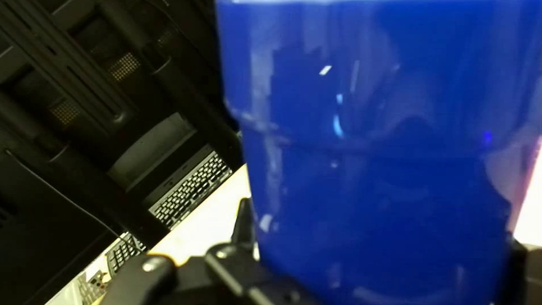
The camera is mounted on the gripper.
> Can you tell if pixel (373,200) is closer to the camera than pixel (129,115)? Write 1 for yes and 0 for no.
1
> Which of these two is further from the camera: pixel (401,251), pixel (37,235)?
pixel (37,235)
> What is the depth value of the glossy dark blue cup at pixel (390,137)?
around 82 mm
> What's the distance from my viewpoint to pixel (384,219)?
around 93 mm
